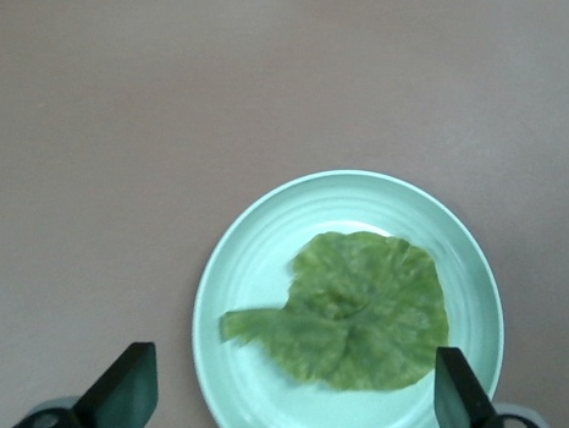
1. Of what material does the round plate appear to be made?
The plate appears to be made of plastic or a glazed ceramic.
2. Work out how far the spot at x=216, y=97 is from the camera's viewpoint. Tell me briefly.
From the viewpoint of this photo, the spot at x=216, y=97 is 35.6 centimetres away.
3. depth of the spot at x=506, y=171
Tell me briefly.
In camera coordinates, the spot at x=506, y=171 has a depth of 36.1 centimetres.
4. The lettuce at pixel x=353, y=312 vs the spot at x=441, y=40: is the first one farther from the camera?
No.
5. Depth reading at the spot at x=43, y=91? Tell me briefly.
The camera is separated from the spot at x=43, y=91 by 34.7 centimetres.
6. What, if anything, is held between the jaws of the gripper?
The gripper does not appear to be holding anything between its open jaws.
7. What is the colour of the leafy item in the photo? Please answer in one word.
Green
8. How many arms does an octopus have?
An octopus has eight arms.
